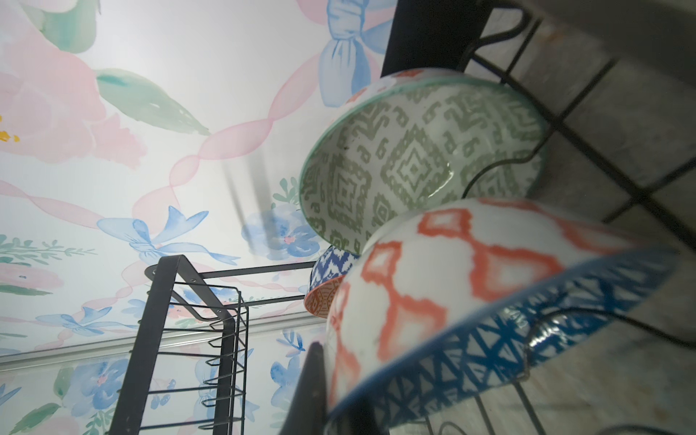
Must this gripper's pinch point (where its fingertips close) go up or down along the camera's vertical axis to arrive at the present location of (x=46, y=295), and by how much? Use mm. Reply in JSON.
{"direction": "down", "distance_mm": 85}

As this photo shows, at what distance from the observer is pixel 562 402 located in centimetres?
11.8

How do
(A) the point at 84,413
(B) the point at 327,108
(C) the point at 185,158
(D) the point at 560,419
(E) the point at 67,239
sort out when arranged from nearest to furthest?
1. (D) the point at 560,419
2. (B) the point at 327,108
3. (C) the point at 185,158
4. (E) the point at 67,239
5. (A) the point at 84,413

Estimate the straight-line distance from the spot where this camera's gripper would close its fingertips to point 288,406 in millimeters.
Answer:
675

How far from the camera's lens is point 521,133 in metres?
0.105

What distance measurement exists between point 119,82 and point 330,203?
0.701 ft

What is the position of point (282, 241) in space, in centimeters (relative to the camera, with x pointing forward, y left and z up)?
(43.0, 8.3, -3.8)

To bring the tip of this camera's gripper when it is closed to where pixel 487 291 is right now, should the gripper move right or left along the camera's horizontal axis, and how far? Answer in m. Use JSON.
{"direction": "right", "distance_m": 0.033}

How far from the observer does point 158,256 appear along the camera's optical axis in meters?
0.414

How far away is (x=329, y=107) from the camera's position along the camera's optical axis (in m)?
0.251

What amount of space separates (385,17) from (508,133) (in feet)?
0.486

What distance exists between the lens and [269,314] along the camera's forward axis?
700 mm

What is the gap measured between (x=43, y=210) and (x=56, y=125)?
0.147 meters

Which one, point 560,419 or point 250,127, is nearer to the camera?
point 560,419

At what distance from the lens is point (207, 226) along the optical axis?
0.372 metres

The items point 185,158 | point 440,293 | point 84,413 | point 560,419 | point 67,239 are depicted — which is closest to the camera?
point 440,293

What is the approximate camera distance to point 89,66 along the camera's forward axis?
199mm

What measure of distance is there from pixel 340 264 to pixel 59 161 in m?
0.316

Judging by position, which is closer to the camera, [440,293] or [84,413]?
[440,293]

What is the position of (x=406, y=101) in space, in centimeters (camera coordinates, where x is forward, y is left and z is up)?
(13.5, -4.3, 6.1)

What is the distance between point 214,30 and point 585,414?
0.312 metres

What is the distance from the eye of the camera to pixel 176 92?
0.222 m

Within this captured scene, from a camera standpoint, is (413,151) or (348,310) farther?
(413,151)

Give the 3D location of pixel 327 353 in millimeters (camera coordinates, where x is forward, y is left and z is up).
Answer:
(75, 1, -39)

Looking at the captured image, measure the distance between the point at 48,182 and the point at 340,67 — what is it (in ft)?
1.134

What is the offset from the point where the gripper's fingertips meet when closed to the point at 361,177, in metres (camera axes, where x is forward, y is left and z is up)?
(0.080, -0.024, 0.078)

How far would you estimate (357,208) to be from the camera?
0.178 meters
